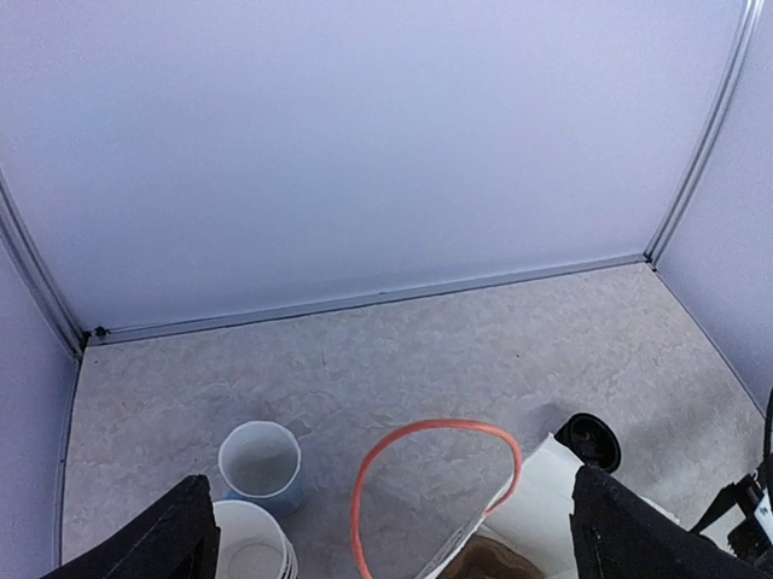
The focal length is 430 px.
Prompt: Do you know how far the fingertips are from the light blue mug?
Response: 38.1 cm

